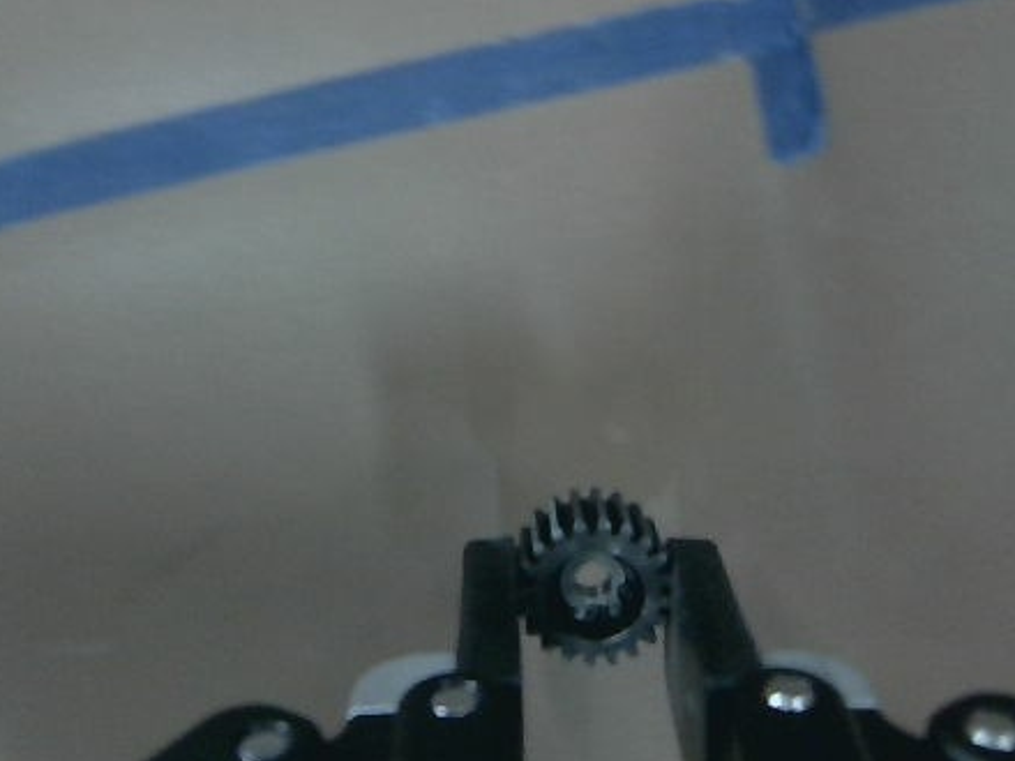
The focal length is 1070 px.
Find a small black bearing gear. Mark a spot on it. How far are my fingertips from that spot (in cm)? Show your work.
Where the fingertips would meet: at (589, 606), depth ≈ 16.0 cm
Small black bearing gear: at (596, 563), depth ≈ 14.2 cm
Ahead = object depth - fingertip depth = 14.2 - 16.0 = -1.8 cm
Right of the fingertips ≈ -0.1 cm
Down from the fingertips ≈ -1.2 cm
Total distance = sqrt(ahead^2 + right^2 + down^2) = sqrt((-1.8)^2 + (-0.1)^2 + (-1.2)^2) = 2.2 cm
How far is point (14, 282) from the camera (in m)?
0.16
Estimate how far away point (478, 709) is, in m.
0.11
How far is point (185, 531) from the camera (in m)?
0.17
